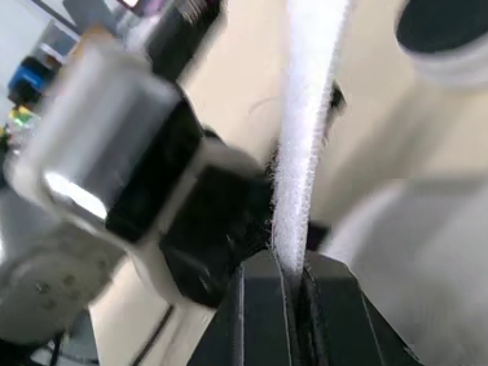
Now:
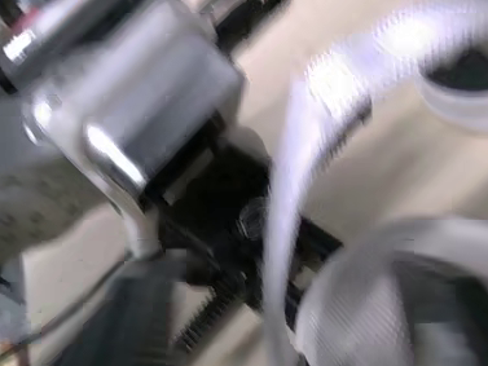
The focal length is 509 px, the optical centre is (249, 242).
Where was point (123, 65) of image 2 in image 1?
[65, 113]
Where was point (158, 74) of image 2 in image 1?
[97, 112]
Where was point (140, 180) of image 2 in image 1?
[103, 212]
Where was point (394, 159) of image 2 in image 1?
[401, 141]
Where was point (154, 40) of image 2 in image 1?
[88, 84]
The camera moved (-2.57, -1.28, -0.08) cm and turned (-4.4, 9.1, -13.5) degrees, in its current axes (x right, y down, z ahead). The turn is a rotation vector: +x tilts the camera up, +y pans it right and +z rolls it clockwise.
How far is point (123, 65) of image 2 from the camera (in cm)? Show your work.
In image 1: (65, 113)
Lens distortion: small
With the camera's turn undone = (65, 113) rotated by (4.4, -9.1, 13.5) degrees = (6, 6)
Disparity in x = 6 - 123 = -117 px
Pixels from centre = 6 - 249 = -243 px
Depth = (focal length * move right - pixels from centre * move ahead) / disparity = (509 * (-2.57) - (-243) * (-0.08)) / (-117) = (-1308.13 - 19.44) / (-117) = -1327.57 / (-117) = 11.3 cm
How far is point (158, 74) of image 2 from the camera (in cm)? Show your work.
In image 1: (97, 112)
Lens distortion: small
With the camera's turn undone = (97, 112) rotated by (4.4, -9.1, 13.5) degrees = (43, 16)
Disparity in x = 43 - 158 = -115 px
Pixels from centre = 43 - 249 = -206 px
Depth = (focal length * move right - pixels from centre * move ahead) / disparity = (509 * (-2.57) - (-206) * (-0.08)) / (-115) = (-1308.13 - 16.48) / (-115) = -1324.61 / (-115) = 11.5 cm
